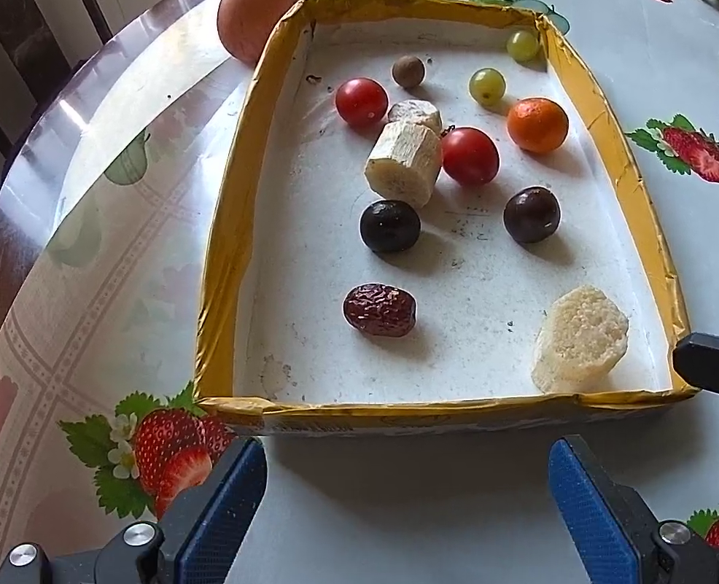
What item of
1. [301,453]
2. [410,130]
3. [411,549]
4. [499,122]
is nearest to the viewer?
[411,549]

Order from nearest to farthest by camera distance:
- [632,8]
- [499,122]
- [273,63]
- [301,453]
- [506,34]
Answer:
1. [301,453]
2. [273,63]
3. [499,122]
4. [506,34]
5. [632,8]

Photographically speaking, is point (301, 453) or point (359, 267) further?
point (359, 267)

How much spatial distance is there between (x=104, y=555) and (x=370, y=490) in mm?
116

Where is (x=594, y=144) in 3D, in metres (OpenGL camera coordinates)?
(0.133, 0.088, -0.224)

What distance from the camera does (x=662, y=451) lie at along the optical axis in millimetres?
148

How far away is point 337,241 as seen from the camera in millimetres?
217

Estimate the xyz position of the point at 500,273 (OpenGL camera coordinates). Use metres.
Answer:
(0.065, 0.009, -0.200)

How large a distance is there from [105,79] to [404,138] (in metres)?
0.432

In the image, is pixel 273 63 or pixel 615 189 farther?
pixel 273 63

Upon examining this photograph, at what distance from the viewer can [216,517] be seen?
0.082 m

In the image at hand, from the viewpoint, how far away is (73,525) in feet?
0.488

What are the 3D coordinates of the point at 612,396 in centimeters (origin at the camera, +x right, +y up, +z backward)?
(8.3, -3.4, -12.8)

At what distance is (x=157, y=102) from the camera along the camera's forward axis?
0.369 metres

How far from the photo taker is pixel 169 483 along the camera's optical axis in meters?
0.172

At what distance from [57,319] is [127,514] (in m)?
0.091

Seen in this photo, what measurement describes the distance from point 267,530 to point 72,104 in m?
0.499

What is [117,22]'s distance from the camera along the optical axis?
926mm

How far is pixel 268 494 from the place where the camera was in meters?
0.168

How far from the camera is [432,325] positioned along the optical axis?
0.622 feet

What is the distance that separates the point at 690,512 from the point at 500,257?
0.482 feet

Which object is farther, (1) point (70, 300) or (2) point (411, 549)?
(1) point (70, 300)

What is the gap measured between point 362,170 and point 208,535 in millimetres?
203
